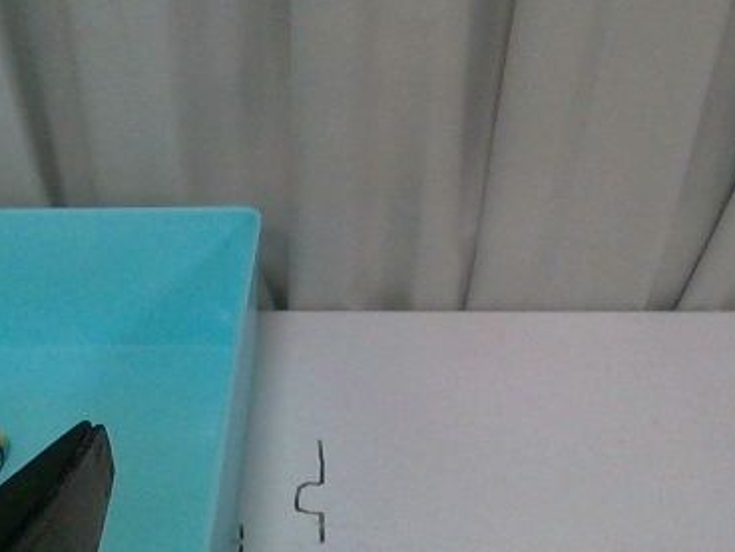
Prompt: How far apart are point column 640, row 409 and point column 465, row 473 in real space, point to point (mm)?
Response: 125 mm

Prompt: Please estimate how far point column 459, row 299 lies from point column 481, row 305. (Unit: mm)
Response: 16 mm

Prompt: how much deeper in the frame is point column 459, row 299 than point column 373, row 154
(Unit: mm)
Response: 81 mm

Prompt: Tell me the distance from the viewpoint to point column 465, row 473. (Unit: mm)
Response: 443 mm

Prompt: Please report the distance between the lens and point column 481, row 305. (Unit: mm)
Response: 571 mm

